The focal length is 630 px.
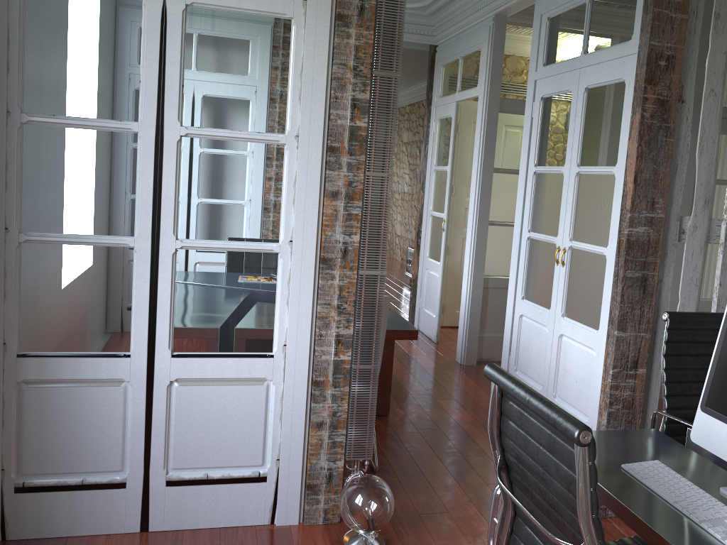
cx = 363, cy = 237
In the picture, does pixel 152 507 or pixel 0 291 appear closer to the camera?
pixel 0 291

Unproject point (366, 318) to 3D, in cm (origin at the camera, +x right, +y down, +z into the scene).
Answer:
(1, 34, 259)

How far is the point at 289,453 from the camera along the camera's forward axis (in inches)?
102

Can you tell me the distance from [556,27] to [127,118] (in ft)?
9.14

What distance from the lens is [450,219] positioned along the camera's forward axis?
6.29 metres

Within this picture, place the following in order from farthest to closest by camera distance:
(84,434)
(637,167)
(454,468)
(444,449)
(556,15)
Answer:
1. (556,15)
2. (444,449)
3. (454,468)
4. (637,167)
5. (84,434)

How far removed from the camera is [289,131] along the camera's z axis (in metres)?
2.46

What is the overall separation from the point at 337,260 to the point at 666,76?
5.28ft

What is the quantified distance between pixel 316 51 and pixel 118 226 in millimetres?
1011

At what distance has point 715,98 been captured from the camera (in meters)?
2.80

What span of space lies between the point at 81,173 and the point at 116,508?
51.8 inches

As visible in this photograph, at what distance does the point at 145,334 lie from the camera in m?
2.43

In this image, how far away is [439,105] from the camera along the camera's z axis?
5.92m

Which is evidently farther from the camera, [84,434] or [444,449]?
[444,449]

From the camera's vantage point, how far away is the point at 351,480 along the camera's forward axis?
2.49 m

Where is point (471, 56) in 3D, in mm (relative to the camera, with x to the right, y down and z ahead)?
(904, -1521, 5282)

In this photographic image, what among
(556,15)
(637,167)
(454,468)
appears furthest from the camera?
(556,15)

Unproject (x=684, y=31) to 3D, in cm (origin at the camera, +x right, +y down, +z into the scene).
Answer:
(137, -88, 268)

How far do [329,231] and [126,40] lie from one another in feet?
3.40

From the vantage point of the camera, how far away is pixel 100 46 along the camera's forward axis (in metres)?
2.29

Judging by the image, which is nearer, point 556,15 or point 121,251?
point 121,251

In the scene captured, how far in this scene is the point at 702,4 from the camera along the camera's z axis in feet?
8.97

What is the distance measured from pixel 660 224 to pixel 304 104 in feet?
5.36
